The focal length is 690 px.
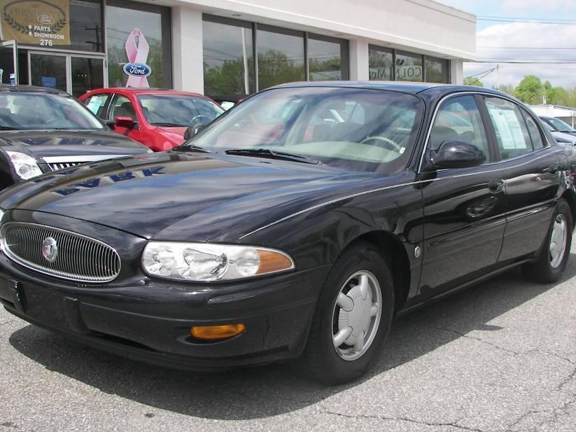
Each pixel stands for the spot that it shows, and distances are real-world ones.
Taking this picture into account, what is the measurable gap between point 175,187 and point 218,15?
1609 cm

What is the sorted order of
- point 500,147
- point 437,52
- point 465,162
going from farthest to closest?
point 437,52, point 500,147, point 465,162

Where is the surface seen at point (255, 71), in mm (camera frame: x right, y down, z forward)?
(-933, -4180, 20052)

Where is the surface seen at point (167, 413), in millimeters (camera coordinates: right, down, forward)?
(-519, 852, 3017)

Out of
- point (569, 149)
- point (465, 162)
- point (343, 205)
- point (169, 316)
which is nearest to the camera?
point (169, 316)

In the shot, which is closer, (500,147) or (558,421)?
(558,421)

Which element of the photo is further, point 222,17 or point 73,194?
point 222,17

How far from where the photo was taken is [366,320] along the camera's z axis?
11.3ft

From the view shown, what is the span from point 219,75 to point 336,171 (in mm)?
15569

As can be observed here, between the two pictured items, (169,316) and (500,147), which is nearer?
(169,316)

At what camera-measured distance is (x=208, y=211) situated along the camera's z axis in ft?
9.92

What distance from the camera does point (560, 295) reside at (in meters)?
5.24

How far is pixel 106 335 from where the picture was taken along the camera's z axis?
298 centimetres

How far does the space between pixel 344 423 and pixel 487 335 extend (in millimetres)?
1636

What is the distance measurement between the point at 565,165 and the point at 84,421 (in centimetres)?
431

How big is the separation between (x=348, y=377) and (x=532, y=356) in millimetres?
1214

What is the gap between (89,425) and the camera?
2.88m

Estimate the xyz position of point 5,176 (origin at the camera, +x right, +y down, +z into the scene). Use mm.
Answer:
(-2595, -361, 6411)

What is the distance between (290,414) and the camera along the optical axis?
306 cm

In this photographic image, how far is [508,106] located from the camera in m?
5.25

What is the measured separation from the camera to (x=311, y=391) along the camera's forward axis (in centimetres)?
332

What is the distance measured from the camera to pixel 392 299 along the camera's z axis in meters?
3.58

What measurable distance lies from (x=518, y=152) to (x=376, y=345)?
89.3 inches
